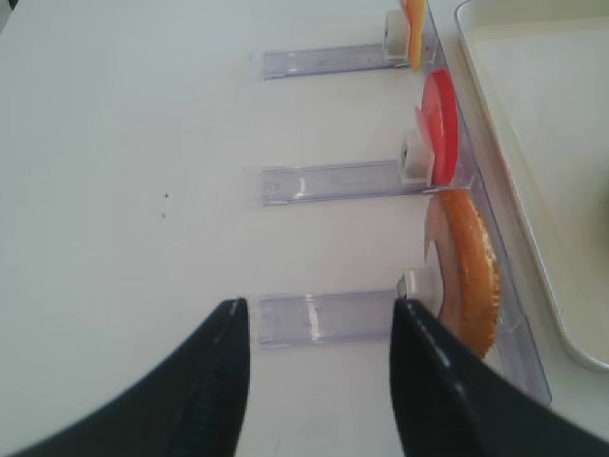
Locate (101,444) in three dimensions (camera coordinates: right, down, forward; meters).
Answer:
(-0.025, 0.026, 0.065)

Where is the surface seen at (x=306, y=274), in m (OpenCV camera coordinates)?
(0.001, 0.028, 0.311)

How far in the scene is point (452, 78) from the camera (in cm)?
37.4

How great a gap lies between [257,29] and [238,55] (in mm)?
35

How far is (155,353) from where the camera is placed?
0.991 ft

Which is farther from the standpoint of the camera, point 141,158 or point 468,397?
point 141,158

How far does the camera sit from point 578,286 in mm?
283

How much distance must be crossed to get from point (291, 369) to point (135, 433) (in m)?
0.226

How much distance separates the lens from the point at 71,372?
305mm

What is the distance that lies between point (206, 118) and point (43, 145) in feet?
0.412

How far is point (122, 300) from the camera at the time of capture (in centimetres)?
32.0

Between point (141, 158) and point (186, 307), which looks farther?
point (141, 158)

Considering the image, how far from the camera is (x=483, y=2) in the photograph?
39.2cm

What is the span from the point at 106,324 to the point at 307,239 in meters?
0.132

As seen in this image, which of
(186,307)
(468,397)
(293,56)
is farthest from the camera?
(293,56)

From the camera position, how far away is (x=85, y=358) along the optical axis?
30.7cm

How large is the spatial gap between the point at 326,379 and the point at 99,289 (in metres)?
0.154

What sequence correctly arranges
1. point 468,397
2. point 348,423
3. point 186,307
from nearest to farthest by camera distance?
point 468,397
point 348,423
point 186,307

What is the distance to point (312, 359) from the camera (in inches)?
11.31

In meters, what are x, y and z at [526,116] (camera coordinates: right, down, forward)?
(0.155, -0.078, 0.348)

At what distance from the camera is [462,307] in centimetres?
20.2

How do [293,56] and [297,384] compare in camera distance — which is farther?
[293,56]

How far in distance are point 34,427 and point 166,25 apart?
1.095 feet
